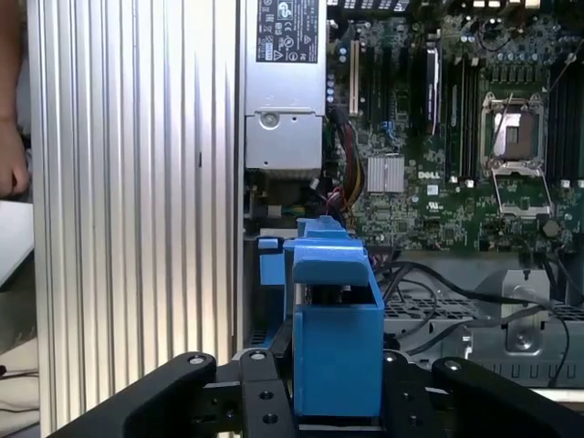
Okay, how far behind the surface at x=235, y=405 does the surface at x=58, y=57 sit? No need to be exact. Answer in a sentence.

Along the viewing axis, the surface at x=58, y=57 lies beyond the surface at x=235, y=405 by 14 inches.

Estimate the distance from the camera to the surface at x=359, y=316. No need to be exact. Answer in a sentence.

Measured from the camera, the surface at x=359, y=316 is 4 inches away.

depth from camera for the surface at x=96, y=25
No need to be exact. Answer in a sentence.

The camera sees the surface at x=96, y=25 at a depth of 18 inches.

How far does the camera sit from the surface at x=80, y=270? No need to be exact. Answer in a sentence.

From the look of it, the surface at x=80, y=270 is 18 inches from the camera.

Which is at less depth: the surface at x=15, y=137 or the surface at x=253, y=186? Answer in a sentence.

Between the surface at x=15, y=137 and the surface at x=253, y=186, the one more in the foreground is the surface at x=253, y=186.

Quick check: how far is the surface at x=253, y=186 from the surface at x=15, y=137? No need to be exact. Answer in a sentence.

The surface at x=15, y=137 lies at a distance from the surface at x=253, y=186 of about 17 inches.

